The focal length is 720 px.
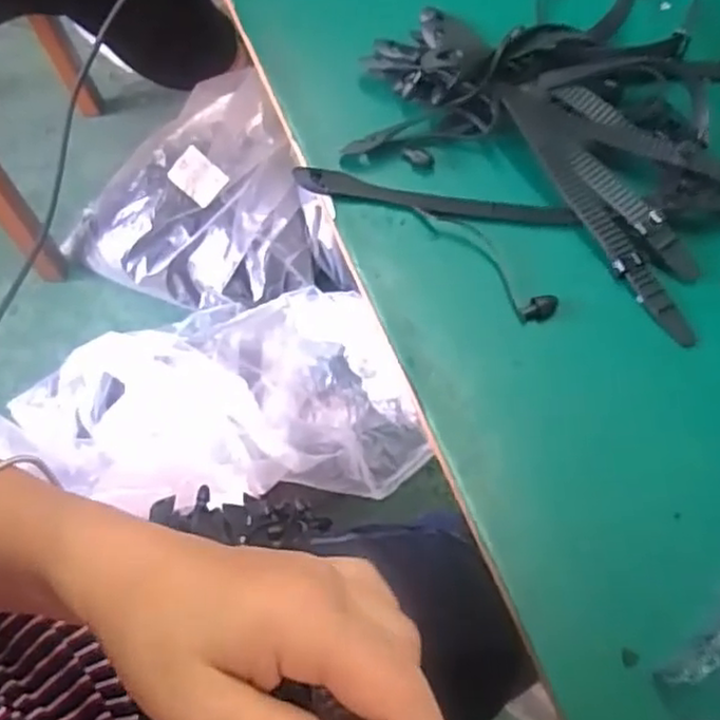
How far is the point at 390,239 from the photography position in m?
0.376

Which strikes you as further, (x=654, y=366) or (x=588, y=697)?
(x=654, y=366)

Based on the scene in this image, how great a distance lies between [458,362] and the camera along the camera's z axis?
353 millimetres

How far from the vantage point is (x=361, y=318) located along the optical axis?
0.911m

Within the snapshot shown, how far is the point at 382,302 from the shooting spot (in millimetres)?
364

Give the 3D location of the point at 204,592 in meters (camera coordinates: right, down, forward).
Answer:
(-0.050, 0.072, 0.230)

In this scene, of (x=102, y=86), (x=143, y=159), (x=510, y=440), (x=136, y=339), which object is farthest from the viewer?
(x=102, y=86)

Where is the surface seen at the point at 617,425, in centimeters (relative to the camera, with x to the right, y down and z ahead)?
(11.5, 2.8, 34.7)

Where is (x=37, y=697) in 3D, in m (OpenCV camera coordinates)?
(-0.159, 0.163, 0.351)

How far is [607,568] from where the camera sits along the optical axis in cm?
31.7

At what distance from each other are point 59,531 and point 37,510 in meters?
0.022

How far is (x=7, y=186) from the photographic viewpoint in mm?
980

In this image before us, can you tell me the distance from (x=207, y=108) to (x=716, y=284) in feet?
2.726

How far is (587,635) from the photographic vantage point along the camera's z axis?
0.304m

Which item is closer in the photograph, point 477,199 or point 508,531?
point 508,531

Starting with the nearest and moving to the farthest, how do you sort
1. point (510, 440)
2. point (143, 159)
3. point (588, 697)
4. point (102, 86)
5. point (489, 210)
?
point (588, 697) → point (510, 440) → point (489, 210) → point (143, 159) → point (102, 86)

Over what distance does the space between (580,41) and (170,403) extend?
0.680m

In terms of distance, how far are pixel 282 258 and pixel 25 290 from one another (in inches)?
18.11

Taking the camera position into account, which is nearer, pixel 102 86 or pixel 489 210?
pixel 489 210

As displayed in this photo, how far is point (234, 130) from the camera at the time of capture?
1023 millimetres

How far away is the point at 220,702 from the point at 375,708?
46 mm

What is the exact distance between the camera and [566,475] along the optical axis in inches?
13.27

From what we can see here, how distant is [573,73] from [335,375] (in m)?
0.561
